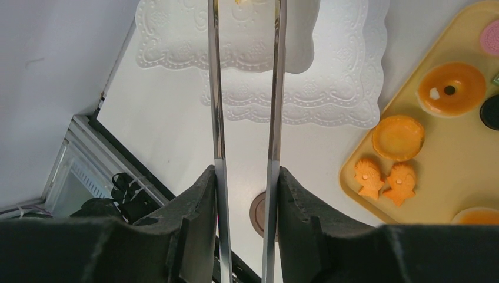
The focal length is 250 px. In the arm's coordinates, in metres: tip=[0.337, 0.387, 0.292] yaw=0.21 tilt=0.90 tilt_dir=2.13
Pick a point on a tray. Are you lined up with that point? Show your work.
Tray: at (454, 163)
Spot straight below the gripper: (318, 141)
Error right in the picture ≈ 0.180 m
Error up in the picture ≈ -0.024 m
Picture right, in the arm's axes = (cos(yaw), sin(yaw)) = (cos(0.21), sin(0.21)) = (0.978, 0.208)
Picture up, in the arm's axes = (-sin(yaw), cos(yaw)) = (-0.208, 0.978)
Move = error right × picture right + error up × picture up = 0.180 × (0.978, 0.208) + (-0.024) × (-0.208, 0.978) = (0.181, 0.014) m
New position = tip + move = (0.337, 0.387) + (0.181, 0.014) = (0.518, 0.401) m
Distance to move = √(0.181² + 0.014²) = 0.182 m
Lined up (within 0.02 m)? 0.182 ≥ 0.02, so no
